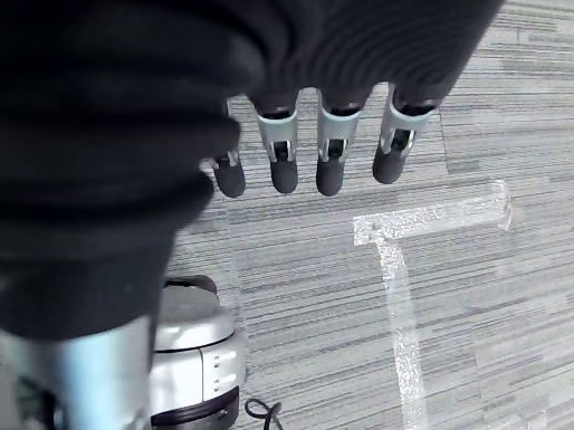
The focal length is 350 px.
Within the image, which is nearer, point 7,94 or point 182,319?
point 7,94

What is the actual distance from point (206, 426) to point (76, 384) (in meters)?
0.19

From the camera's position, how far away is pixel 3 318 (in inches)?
3.83

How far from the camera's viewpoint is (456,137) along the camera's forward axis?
2.374 ft

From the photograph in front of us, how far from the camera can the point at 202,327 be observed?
0.27m

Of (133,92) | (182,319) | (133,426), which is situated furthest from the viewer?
(182,319)

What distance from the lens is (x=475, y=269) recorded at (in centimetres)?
71.3

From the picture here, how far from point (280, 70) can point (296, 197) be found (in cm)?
54.3

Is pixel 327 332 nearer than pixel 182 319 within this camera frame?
No

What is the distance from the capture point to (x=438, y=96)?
0.344 ft

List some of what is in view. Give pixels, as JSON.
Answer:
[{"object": "grey striped floor", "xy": [523, 130]}]

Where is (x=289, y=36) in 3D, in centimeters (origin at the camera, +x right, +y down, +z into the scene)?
(0.0, -3.4, 7.2)

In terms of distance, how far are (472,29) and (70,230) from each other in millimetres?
96

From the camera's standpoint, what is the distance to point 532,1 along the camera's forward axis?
76.9 centimetres

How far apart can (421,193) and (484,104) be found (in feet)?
0.76

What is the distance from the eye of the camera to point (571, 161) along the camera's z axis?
79.3 cm

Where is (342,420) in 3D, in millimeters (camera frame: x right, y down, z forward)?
(98, 364, 597)

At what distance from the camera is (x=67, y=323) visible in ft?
0.33
